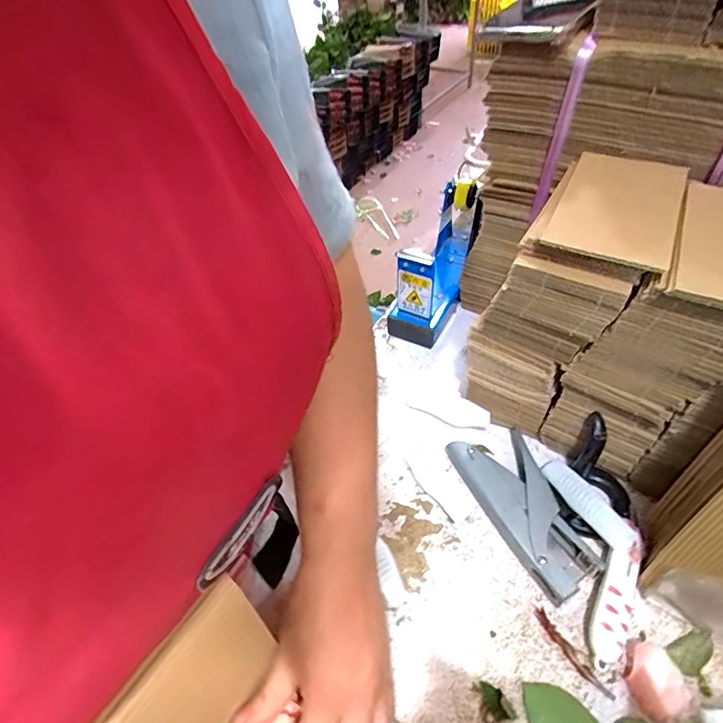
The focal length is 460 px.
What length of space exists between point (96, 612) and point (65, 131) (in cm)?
12.0

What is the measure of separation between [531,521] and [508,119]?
0.348 m

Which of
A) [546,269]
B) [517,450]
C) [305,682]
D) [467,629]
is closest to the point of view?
[305,682]

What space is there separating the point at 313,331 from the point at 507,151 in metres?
0.332

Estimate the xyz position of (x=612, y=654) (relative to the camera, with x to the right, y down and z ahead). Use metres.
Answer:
(0.179, 0.210, 0.328)

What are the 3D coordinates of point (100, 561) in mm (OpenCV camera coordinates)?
(-65, 50, 114)

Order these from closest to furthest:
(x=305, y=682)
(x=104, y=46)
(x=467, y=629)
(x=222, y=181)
(x=104, y=46) < (x=222, y=181) < (x=305, y=682) < (x=467, y=629)

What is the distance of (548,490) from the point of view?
403 mm

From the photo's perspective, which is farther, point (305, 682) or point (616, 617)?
point (616, 617)

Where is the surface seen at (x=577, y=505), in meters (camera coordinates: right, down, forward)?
(0.185, 0.123, 0.392)

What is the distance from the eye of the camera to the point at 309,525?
283mm

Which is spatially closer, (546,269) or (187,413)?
(187,413)

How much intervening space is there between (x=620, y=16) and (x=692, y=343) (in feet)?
0.710

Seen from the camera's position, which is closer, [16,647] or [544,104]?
[16,647]

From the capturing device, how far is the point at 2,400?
9.2cm

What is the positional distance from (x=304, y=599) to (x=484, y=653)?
0.535 feet

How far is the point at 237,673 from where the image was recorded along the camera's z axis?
250 millimetres

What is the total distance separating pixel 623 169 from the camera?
373mm

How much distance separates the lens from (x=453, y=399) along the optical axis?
0.486 metres

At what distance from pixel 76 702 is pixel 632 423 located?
1.284 feet

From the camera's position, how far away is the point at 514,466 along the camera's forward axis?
44.7 centimetres

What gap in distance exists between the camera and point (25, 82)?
107mm

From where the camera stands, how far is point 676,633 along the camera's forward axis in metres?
0.343
